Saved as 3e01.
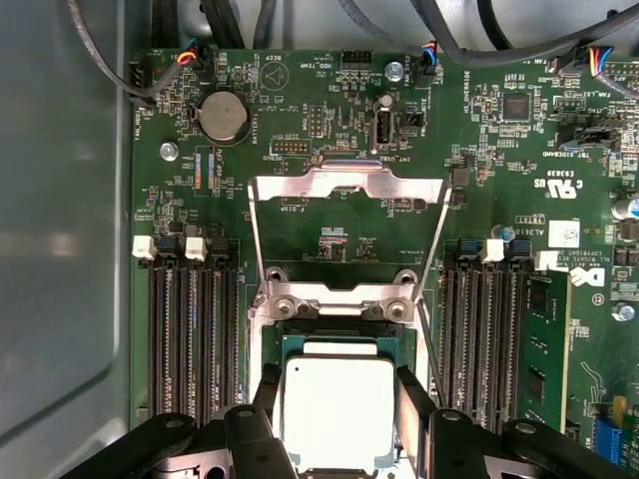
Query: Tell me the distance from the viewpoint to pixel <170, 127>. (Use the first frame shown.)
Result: 6.6 in
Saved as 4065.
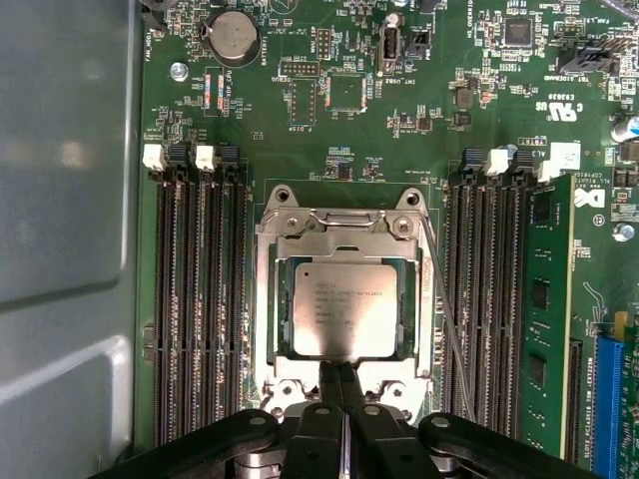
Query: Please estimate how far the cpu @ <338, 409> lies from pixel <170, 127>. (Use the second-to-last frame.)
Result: 5.3 in
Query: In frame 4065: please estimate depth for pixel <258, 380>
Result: 6.9 in
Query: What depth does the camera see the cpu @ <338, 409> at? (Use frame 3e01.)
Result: 5.9 in
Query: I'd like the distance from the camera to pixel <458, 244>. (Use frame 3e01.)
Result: 6.1 in
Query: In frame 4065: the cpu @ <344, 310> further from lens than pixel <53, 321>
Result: yes
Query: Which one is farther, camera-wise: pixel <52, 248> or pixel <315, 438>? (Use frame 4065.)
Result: pixel <52, 248>
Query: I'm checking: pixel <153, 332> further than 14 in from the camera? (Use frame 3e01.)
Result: no
